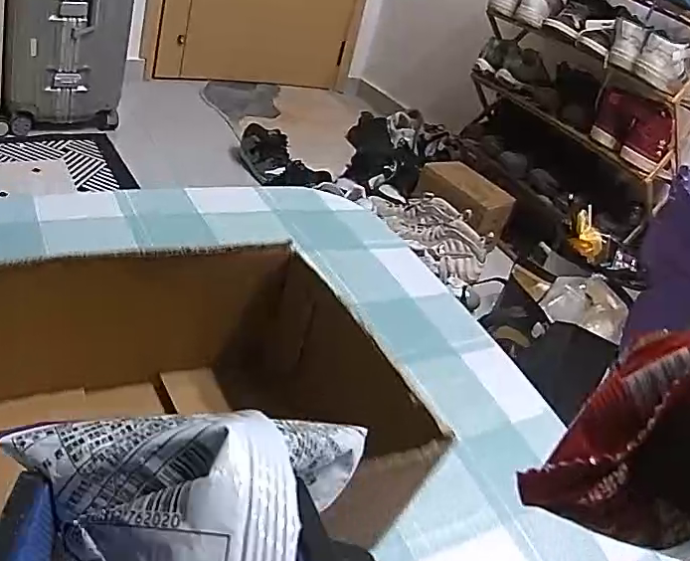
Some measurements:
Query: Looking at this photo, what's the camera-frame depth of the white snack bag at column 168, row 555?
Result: 9.1 cm
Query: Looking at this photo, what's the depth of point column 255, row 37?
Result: 238.9 cm
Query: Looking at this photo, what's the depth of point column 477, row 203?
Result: 166.3 cm
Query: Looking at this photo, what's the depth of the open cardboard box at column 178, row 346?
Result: 36.3 cm
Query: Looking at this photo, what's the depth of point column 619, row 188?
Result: 169.4 cm
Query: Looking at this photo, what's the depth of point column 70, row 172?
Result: 145.4 cm
